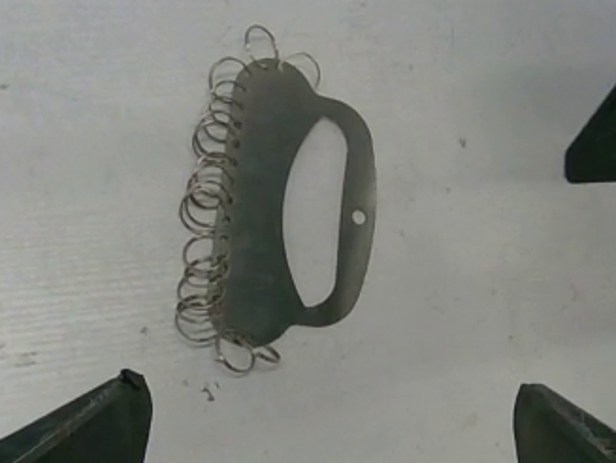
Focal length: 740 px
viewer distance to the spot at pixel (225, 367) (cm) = 36
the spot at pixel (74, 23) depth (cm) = 39
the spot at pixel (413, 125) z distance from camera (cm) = 42
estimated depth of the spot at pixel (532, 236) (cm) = 42
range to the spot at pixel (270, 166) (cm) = 39
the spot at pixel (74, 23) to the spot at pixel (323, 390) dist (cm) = 22
